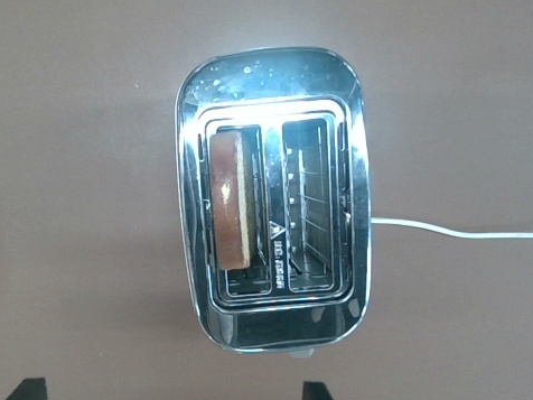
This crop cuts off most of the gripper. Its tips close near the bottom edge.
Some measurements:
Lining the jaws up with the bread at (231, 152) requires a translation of 2.9 centimetres to the right and 10.0 centimetres up.
